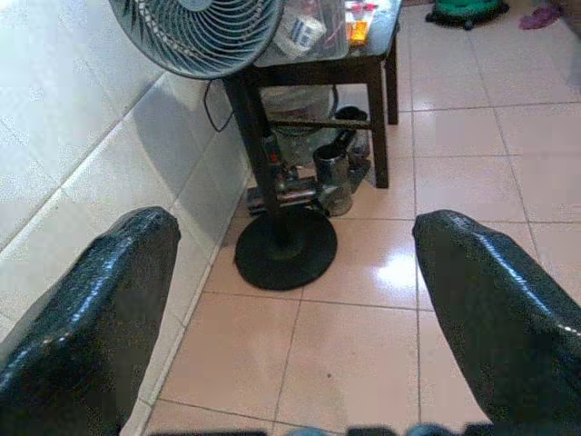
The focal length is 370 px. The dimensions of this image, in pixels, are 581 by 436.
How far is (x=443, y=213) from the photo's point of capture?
0.307 feet

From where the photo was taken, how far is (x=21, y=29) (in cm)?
51.9

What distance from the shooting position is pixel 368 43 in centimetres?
84.5

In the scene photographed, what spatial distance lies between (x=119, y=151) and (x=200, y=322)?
0.46m

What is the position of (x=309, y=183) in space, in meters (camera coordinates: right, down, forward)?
(0.056, -0.092, 1.081)

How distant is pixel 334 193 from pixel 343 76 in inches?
11.66

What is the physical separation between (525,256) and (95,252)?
8.2 centimetres

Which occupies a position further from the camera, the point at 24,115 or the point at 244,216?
the point at 244,216

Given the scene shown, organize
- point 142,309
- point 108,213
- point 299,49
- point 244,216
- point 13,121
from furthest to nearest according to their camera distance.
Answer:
1. point 244,216
2. point 299,49
3. point 108,213
4. point 13,121
5. point 142,309

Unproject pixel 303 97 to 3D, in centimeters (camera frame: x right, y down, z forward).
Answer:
(3.7, -31.8, 100.2)

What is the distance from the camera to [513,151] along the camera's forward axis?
104.8 cm

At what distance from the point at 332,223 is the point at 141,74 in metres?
0.59

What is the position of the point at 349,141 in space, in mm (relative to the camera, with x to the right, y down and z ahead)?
(158, -196, 987)

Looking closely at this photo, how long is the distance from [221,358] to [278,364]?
135mm

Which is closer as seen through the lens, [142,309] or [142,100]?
[142,309]

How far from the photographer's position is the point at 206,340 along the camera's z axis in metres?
0.89

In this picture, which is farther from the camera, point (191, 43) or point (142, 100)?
point (142, 100)

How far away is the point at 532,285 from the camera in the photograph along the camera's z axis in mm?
63

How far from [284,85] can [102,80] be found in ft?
1.40

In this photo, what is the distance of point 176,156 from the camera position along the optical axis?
2.785 ft

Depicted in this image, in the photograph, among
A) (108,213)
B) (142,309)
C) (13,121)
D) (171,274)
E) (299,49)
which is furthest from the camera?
(299,49)

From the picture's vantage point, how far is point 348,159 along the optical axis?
1.02m

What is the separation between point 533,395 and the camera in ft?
0.20
